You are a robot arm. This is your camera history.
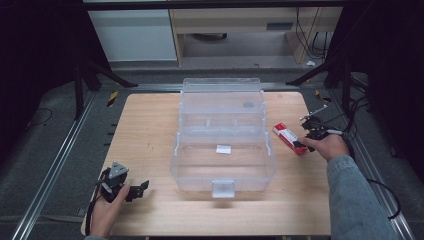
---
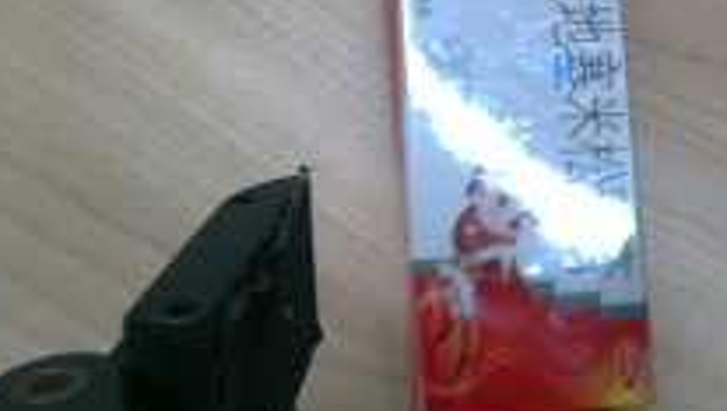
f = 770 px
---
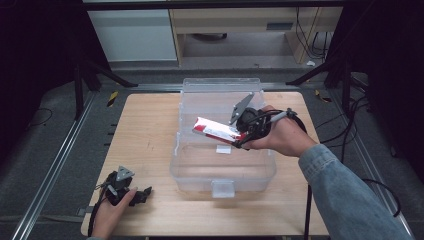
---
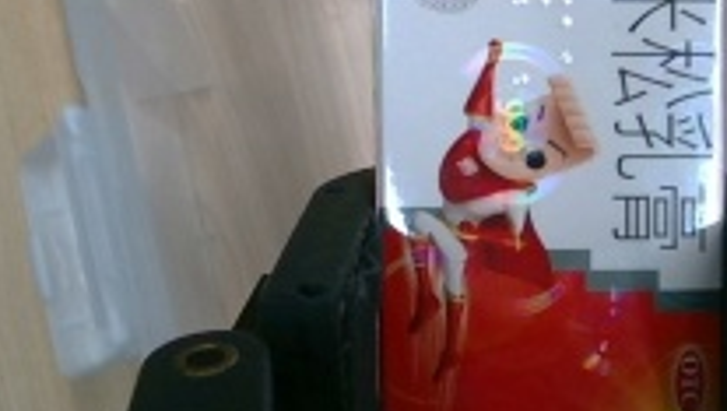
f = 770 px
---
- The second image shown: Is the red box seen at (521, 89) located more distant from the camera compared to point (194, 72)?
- nope
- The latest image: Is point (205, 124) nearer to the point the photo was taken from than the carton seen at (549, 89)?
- nope
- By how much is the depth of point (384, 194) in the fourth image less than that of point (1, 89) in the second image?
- 7.5 centimeters
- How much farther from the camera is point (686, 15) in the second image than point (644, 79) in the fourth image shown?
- 6.7 centimeters
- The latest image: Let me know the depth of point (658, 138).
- ~8.5 centimeters
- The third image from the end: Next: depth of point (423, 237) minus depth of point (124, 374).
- ~5.7 centimeters
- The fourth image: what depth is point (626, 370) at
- ~8.6 centimeters
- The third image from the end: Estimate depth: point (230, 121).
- ~15.9 centimeters
